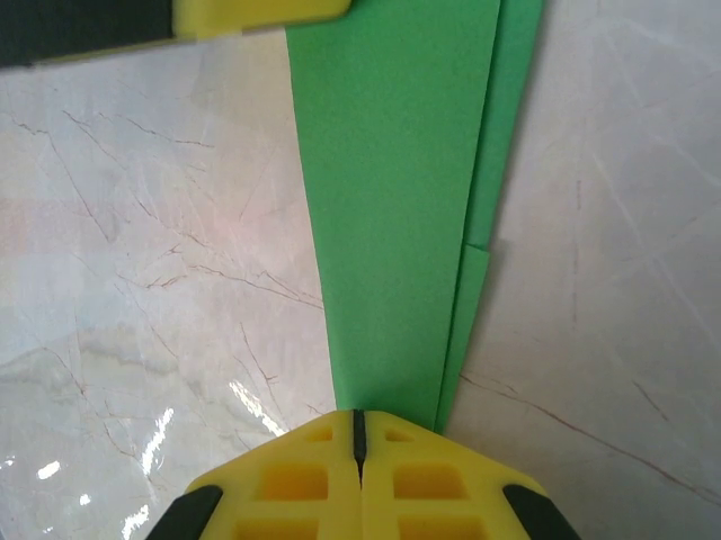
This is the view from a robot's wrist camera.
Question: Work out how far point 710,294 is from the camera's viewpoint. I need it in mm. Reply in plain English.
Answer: I'd estimate 60mm.

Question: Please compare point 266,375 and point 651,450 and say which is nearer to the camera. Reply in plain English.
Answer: Point 651,450 is in front.

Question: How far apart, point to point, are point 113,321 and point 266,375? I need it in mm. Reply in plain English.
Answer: Best guess: 77mm.

